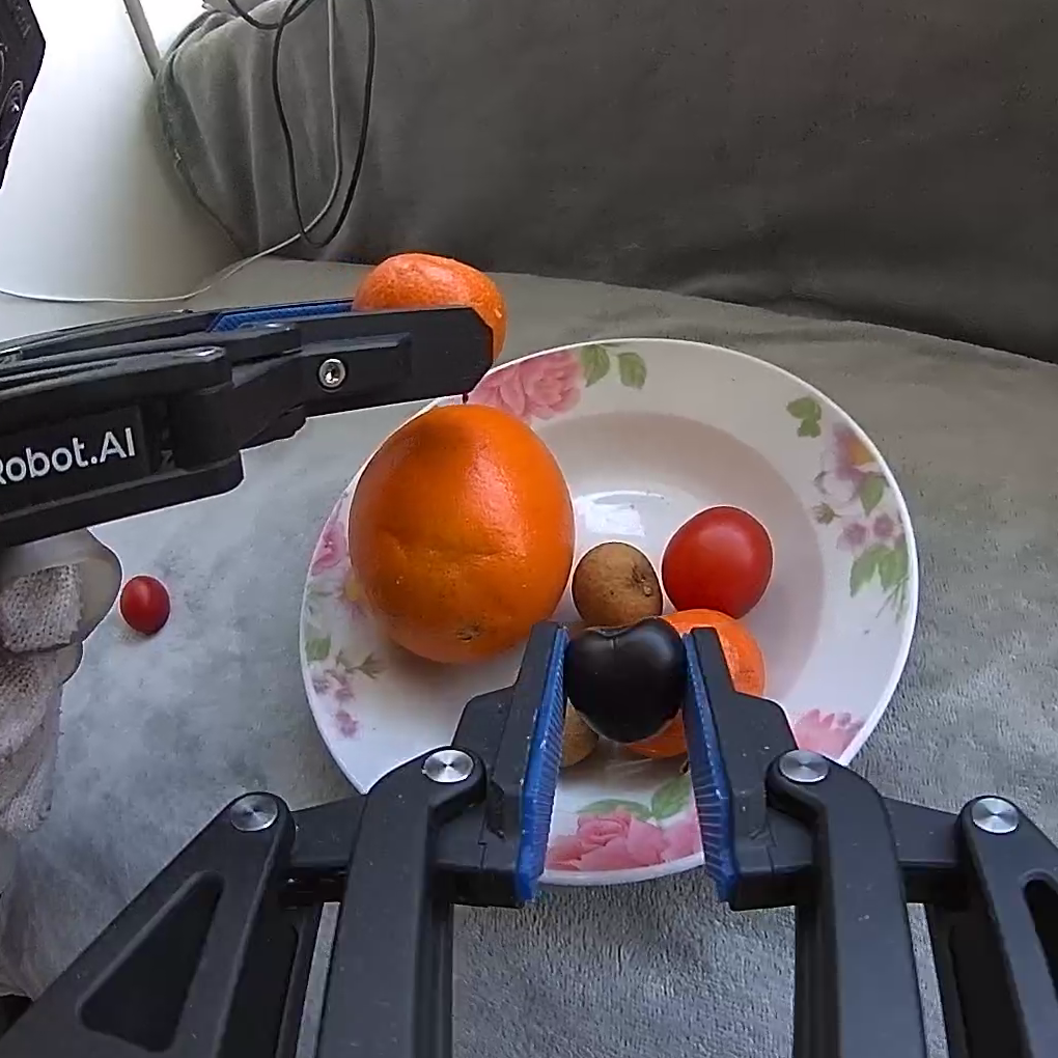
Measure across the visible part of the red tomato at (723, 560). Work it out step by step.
True size: about 2.9 cm
Edge pixels: (664, 552), (771, 568)
Apparent size = sqrt((771 - 664)^2 + (568 - 552)^2) = 108 px
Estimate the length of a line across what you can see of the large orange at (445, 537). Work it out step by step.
True size: about 6.0 cm
Edge pixels: (354, 571), (568, 492)
Apparent size = sqrt((568 - 354)^2 + (571 - 492)^2) = 228 px
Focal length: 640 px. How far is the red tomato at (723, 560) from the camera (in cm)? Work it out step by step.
Distance from the camera = focal length * true size / apparent size = 640 * 2.9 / 108 = 17.2 cm
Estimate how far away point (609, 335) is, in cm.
27.5
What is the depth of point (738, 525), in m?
0.17
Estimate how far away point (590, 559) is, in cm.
17.6
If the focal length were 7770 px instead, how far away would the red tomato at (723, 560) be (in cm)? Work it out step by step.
Distance from the camera = focal length * true size / apparent size = 7770 * 2.9 / 108 = 208.6 cm
